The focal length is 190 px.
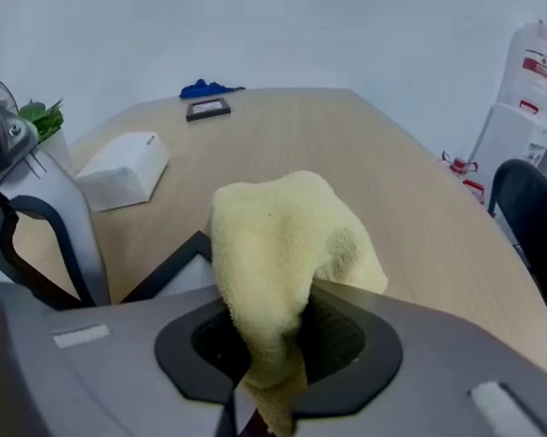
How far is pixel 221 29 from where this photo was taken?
467 millimetres

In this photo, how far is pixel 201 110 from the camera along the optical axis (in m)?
0.413

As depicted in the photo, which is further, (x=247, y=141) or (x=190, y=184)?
(x=247, y=141)

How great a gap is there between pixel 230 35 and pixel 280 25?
0.639ft

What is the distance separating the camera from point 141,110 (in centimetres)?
56.7

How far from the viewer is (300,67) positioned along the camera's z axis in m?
0.562

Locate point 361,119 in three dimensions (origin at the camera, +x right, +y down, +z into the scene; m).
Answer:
(0.194, -0.215, 0.346)

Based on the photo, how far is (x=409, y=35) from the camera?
0.396 m

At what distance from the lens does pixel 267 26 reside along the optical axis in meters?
0.459

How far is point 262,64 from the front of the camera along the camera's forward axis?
0.568 meters

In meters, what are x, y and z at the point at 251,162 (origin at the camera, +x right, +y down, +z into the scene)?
(-0.031, -0.076, 0.244)

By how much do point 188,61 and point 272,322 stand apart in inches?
35.18

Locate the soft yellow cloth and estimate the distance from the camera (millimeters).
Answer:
[284, 235], 80 millimeters

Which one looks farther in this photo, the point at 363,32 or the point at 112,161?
the point at 363,32

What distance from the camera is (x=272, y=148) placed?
26.8 cm

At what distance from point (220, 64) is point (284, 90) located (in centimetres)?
29.0

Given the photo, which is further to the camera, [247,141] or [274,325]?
[247,141]

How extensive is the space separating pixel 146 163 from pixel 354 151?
283 mm
